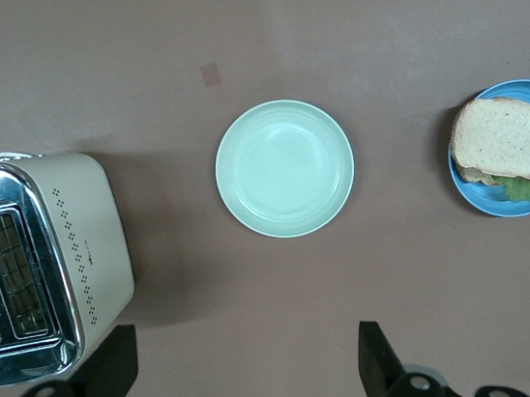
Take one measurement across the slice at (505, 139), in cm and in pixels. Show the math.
Physical span ~ 10.4 cm
Opposite edges: (500, 175), (511, 98)
Apparent span = sqrt((511 - 500)**2 + (175 - 98)**2) = 78 px
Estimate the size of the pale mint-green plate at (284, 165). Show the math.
Physical span ~ 19.8 cm
Opposite edges: (284, 100), (284, 237)
Apparent span = 237 - 100 = 137 px
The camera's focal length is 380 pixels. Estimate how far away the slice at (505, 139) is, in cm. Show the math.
Distance = focal length * physical span / apparent span = 380 * 10.4 / 78 = 50.7 cm
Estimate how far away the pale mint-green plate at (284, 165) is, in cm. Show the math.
Distance = focal length * physical span / apparent span = 380 * 19.8 / 137 = 54.9 cm
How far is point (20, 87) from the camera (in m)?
0.543
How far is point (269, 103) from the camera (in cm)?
52.2
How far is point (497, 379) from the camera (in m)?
0.622
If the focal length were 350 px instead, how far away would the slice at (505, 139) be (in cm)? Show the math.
Distance = focal length * physical span / apparent span = 350 * 10.4 / 78 = 46.7 cm
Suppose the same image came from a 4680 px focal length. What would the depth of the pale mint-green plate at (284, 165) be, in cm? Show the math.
Distance = focal length * physical span / apparent span = 4680 * 19.8 / 137 = 676.4 cm
